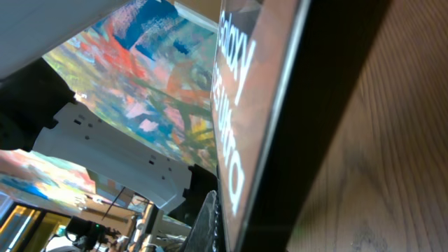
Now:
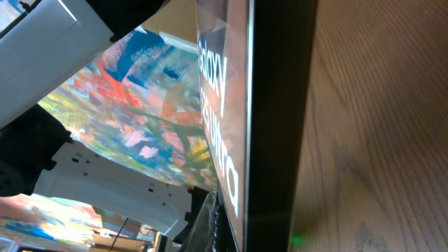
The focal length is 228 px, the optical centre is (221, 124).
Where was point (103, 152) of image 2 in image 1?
[104, 120]
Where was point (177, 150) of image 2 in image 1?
[177, 127]
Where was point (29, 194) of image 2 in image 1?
[28, 150]
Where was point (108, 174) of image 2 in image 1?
[109, 141]
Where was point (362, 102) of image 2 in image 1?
[382, 99]
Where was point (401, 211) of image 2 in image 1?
[409, 214]
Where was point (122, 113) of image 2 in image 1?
[126, 82]
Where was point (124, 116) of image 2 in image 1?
[128, 86]
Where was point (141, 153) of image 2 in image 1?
[140, 126]
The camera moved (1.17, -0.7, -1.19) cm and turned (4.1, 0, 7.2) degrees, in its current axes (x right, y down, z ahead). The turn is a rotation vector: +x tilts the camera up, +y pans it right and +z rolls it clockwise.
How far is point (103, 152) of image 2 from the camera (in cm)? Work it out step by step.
Match in image 1: (104, 120)
Lens distortion: small
Without the rotation = (104, 120) rotated by (-4.1, 0, -7.2) degrees = (105, 151)
Disparity in x = 105 − 103 = 2 px, too small to triangulate
Depth ≈ 137.7 cm
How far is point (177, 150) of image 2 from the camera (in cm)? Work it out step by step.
Match in image 1: (177, 127)
Lens distortion: small
Without the rotation = (177, 127) rotated by (-4.1, 0, -7.2) degrees = (179, 149)
Disparity in x = 179 − 177 = 2 px, too small to triangulate
Depth ≈ 130.7 cm
